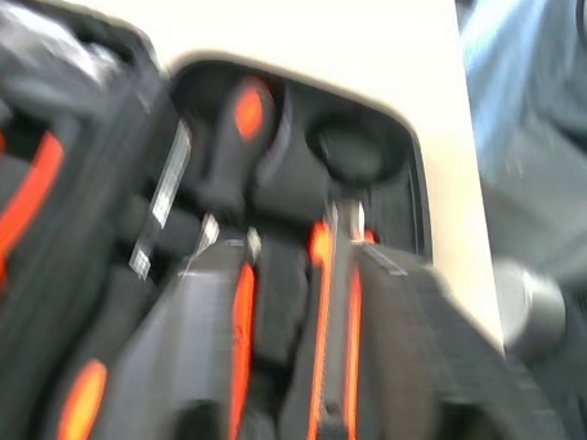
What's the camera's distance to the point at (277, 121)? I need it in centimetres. 26.9 cm
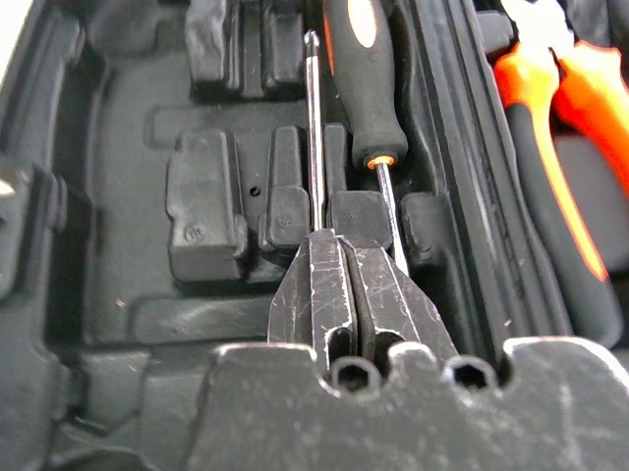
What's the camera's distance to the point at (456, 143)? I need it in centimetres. 11.9 cm
